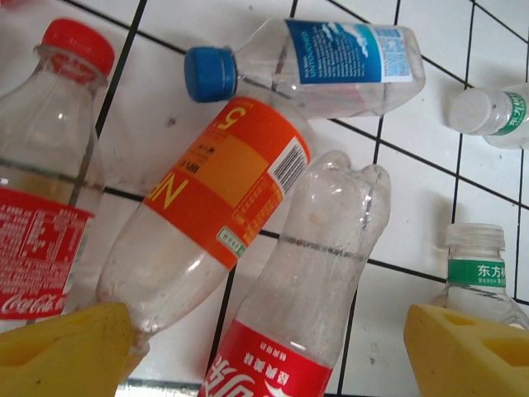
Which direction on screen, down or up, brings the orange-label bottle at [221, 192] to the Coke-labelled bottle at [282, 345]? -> Down.
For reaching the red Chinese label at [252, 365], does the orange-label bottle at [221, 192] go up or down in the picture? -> Down.
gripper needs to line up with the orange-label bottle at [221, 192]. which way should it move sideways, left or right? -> Left.
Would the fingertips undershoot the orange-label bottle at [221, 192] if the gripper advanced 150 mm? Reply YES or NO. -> NO.
